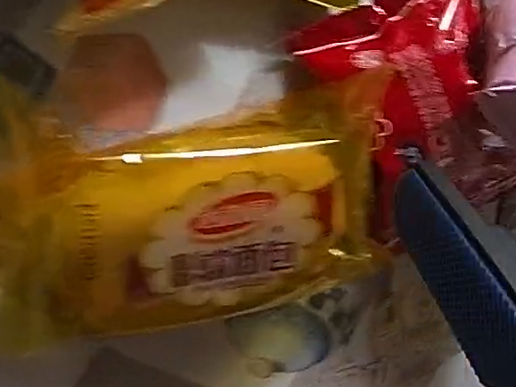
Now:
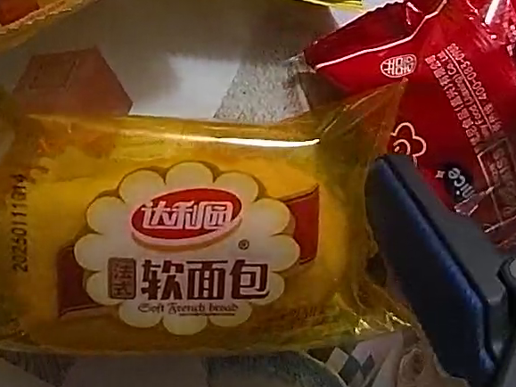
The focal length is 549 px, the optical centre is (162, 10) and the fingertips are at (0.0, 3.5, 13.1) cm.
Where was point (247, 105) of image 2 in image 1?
[262, 89]
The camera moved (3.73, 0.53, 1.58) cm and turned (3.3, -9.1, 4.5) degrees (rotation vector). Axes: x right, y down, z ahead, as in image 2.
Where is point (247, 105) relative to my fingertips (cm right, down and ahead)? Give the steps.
In image 1: (262, 89)
Lens distortion: small
Corrected for the turn = (262, 89) rotated by (-3.3, 9.1, -4.5) degrees = (365, 114)
Disparity in x = 365 − 247 = 118 px
Pixels from centre = 365 − 162 = 203 px
Depth = (focal length × move right − pixels from centre × move ahead) / disparity = (549 × 3.73 − 203 × 1.58) / 118 = (2047.77 − 320.74) / 118 = 1727.03 / 118 = 14.6 cm
Right of the camera = (x − centre x) × depth / focal length = (247 − 162) × 14.6 / 549 = 2.3 cm
Down from the camera = (y − centre y) × depth / focal length = (105 − 10) × 14.6 / 549 = 2.5 cm
From the fingertips = (right, down, depth) − fingertips = (2.3, 2.5, 14.6) − (0.0, 3.5, 13.1) = (2.3, -1.0, 1.5) cm
Would the fingertips close on that exact spot? no
